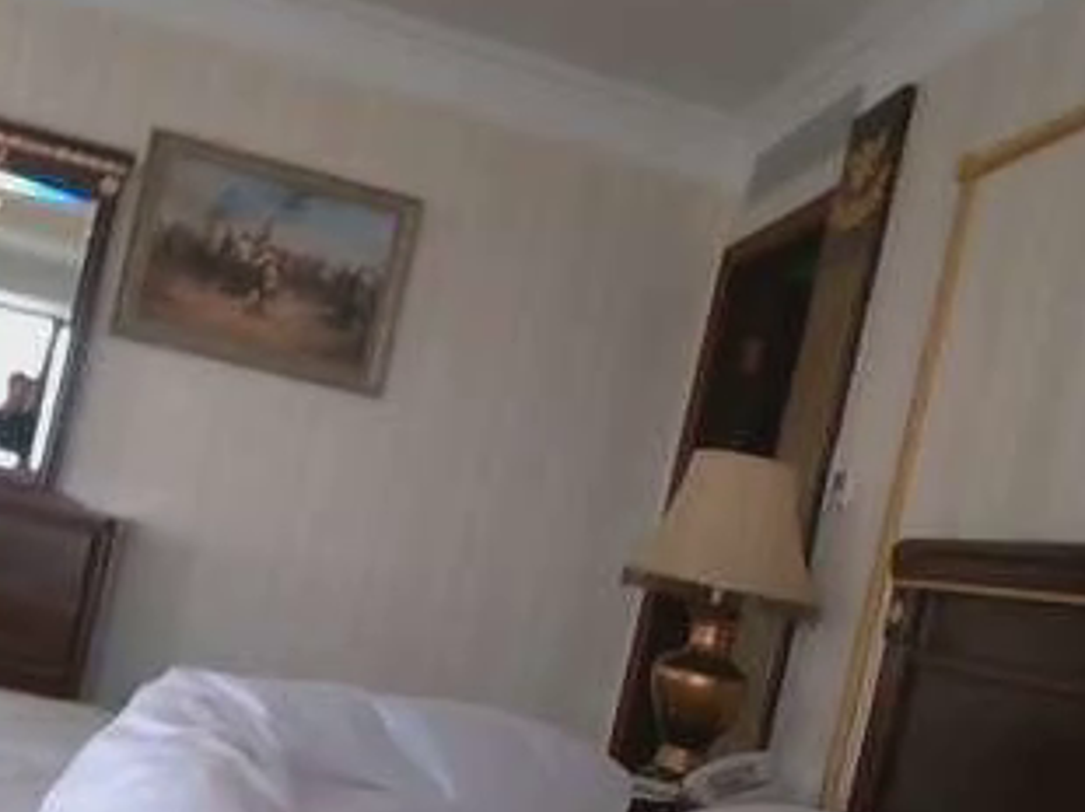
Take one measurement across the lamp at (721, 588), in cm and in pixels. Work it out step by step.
Actual size ≈ 56.9 cm
Opposite edges: (701, 449), (739, 713)
Size in pixels = √((739 - 701)² + (713 - 449)²) = 267 px
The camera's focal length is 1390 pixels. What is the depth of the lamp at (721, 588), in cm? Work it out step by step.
Distance from the camera = focal length × actual size / size in pixels = 1390 × 56.9 / 267 = 296.2 cm
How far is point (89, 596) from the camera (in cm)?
348.7
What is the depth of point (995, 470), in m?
2.40
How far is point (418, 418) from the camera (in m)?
4.08
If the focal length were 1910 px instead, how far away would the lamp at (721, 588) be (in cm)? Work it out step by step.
Distance from the camera = focal length × actual size / size in pixels = 1910 × 56.9 / 267 = 407.0 cm
